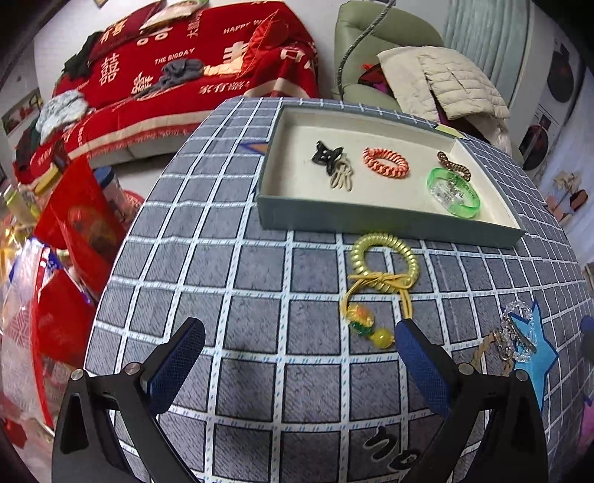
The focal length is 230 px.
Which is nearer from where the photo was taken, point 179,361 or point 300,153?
point 179,361

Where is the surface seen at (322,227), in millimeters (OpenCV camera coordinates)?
(18, -21, 179)

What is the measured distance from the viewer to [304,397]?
115 millimetres

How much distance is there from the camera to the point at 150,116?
776mm

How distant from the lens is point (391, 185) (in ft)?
0.736

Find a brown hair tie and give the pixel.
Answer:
(452, 165)

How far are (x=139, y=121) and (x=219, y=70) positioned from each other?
0.531m

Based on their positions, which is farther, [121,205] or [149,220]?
[121,205]

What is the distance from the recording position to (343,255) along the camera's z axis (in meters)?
0.173

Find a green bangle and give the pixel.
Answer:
(454, 193)

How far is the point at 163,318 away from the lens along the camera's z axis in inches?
5.31

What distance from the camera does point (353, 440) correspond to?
0.324ft

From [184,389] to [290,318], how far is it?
85 millimetres

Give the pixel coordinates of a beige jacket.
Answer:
(441, 78)

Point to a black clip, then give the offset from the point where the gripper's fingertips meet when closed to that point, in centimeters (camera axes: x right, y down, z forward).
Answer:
(326,156), offset (2.9, -13.8, 9.5)

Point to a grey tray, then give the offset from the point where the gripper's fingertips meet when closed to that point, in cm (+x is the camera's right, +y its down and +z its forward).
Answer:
[371, 219], offset (5.5, -6.2, 3.8)

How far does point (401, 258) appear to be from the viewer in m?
0.174

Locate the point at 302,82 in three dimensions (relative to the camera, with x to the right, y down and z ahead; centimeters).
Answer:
(1.0, -66.1, 70.1)

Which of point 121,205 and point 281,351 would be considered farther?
point 121,205

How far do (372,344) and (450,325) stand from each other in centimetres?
6.8

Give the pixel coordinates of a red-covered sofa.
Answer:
(186,67)

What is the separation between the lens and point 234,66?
0.923 metres

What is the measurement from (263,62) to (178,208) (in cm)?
81.9
